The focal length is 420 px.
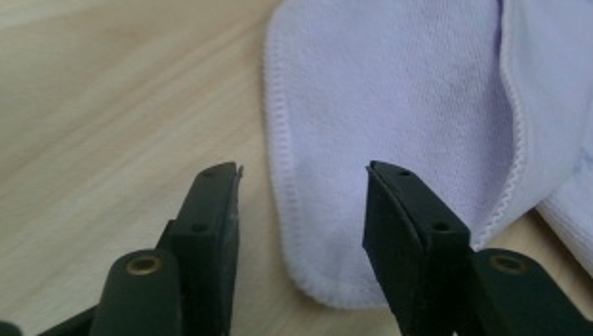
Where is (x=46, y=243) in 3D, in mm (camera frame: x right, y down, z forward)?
(-62, 19, 97)

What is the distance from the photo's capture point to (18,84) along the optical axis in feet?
0.374

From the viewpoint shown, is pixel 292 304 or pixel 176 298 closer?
pixel 176 298

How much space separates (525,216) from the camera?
16.9 centimetres

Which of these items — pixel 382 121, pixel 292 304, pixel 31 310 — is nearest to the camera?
pixel 31 310

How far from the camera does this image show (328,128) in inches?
5.05

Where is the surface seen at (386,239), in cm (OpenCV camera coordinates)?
(1.8, 1.4, 8.4)

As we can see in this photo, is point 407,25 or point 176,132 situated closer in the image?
point 176,132

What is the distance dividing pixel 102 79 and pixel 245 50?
52mm

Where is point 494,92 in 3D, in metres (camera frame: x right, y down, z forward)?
(0.076, -0.029, 0.165)

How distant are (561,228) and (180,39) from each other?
6.04 inches

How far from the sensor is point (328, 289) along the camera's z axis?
0.319 feet

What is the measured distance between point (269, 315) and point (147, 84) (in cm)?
8.0

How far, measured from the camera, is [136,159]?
0.116m

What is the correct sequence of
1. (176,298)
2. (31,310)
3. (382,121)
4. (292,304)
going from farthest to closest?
(382,121)
(292,304)
(31,310)
(176,298)

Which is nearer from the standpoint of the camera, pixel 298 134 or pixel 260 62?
pixel 298 134

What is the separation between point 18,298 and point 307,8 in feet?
0.423

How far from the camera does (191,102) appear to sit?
133 millimetres

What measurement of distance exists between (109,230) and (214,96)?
0.184 ft

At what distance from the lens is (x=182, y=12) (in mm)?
151

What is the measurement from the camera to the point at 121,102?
0.405ft

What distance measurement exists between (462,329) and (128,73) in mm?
115

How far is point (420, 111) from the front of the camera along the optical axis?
0.506 feet
